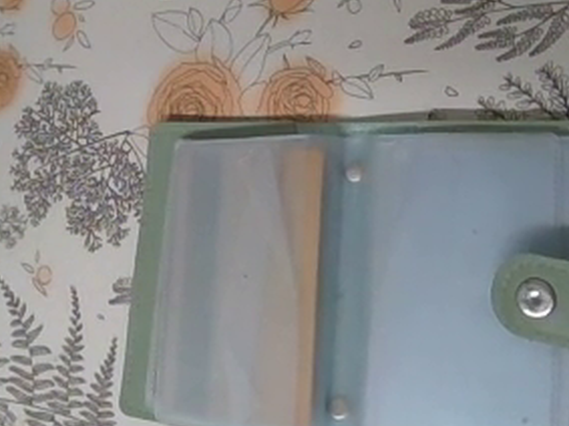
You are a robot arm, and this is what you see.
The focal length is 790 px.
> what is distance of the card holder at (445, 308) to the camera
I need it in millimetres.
226 millimetres from the camera.
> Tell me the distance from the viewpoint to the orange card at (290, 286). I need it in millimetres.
243 millimetres, roughly.
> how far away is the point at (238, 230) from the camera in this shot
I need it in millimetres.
Estimated at 253 millimetres.
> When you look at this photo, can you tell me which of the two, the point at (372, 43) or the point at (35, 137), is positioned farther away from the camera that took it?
The point at (35, 137) is deeper.
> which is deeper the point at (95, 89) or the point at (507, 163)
the point at (95, 89)
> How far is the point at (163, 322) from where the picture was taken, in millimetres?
That's 266 millimetres.
